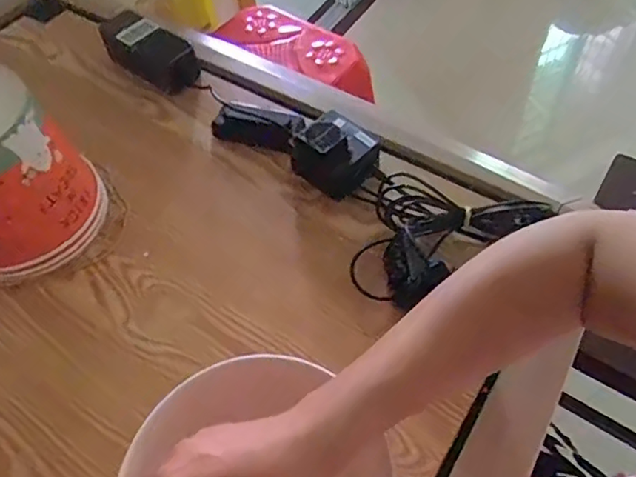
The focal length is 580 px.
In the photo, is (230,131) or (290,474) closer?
(290,474)

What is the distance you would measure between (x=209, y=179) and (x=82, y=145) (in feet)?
0.588

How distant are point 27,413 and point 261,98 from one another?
44.6cm

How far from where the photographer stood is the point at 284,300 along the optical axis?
566 millimetres

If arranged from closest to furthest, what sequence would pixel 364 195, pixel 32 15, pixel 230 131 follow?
pixel 364 195 → pixel 230 131 → pixel 32 15

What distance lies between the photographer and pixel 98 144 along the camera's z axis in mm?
720

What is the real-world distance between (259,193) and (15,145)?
0.240m

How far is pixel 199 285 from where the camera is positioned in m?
0.583

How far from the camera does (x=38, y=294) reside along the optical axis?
1.902 ft

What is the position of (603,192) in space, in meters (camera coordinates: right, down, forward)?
(0.555, -0.089, 1.095)

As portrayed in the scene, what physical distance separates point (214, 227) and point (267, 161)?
107 millimetres

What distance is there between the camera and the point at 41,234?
56.0cm

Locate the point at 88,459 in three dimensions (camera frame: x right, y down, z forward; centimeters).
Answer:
(-19.1, 18.4, 49.2)

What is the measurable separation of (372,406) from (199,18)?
115.0 centimetres

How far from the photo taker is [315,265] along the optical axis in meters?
0.587

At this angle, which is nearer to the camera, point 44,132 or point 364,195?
point 44,132

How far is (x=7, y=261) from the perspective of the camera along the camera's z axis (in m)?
0.568

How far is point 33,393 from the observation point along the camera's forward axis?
527mm

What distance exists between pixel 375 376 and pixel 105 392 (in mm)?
298

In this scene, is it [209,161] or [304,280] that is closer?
[304,280]

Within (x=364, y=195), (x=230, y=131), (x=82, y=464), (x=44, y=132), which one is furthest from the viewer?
(x=230, y=131)

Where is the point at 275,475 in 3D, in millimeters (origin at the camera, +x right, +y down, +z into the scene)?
(-22, 123, 301)

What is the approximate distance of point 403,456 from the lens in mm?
475
